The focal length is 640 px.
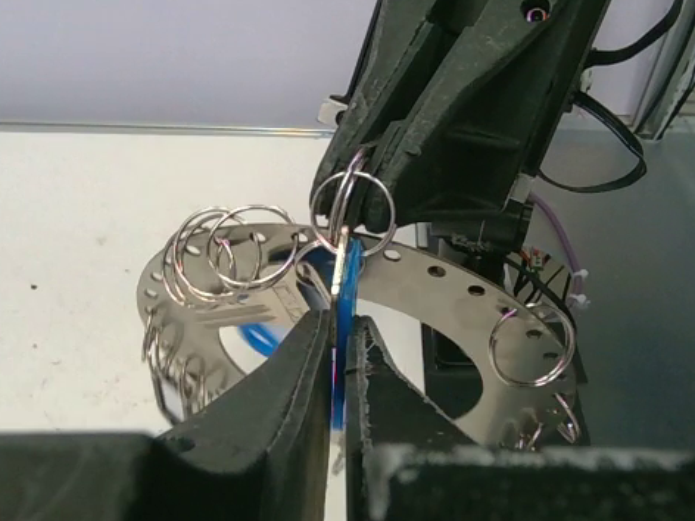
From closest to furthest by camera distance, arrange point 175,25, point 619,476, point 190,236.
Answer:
point 619,476, point 190,236, point 175,25

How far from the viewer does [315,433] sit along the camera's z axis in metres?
0.105

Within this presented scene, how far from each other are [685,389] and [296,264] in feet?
1.580

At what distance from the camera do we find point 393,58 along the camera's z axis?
0.551 feet

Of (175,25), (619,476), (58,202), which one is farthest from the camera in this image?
(175,25)

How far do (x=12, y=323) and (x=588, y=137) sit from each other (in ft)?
2.170

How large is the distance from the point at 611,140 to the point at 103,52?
2.066 feet

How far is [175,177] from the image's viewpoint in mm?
718

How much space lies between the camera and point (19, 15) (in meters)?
0.749

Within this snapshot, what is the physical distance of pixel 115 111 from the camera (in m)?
0.834

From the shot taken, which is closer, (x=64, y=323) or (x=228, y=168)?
(x=64, y=323)

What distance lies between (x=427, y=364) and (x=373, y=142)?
16.33 inches

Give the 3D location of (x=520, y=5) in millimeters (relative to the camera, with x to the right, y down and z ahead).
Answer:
(48, -70, 172)

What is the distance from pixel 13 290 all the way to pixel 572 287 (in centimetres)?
52.7

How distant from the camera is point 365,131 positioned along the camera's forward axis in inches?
6.17

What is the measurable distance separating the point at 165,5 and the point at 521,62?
2.127 feet

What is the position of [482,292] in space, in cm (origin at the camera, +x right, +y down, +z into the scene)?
(3.6, 0.8, 16.8)

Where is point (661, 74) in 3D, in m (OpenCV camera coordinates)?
(0.364, -0.215, 0.722)

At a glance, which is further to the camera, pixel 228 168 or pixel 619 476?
pixel 228 168

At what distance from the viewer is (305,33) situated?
74.7 centimetres

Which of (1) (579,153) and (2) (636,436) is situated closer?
(2) (636,436)

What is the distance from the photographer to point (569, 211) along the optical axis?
680 millimetres

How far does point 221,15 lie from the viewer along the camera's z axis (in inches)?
29.01
